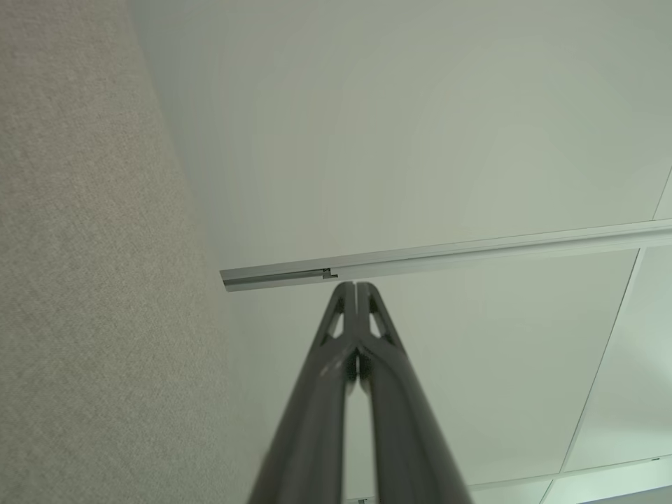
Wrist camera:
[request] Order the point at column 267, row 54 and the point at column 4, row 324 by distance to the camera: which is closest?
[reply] the point at column 4, row 324
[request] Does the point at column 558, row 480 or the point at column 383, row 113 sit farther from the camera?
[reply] the point at column 558, row 480
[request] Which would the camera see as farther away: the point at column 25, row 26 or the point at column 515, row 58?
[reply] the point at column 515, row 58
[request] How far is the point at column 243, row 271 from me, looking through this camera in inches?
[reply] about 30.7 inches
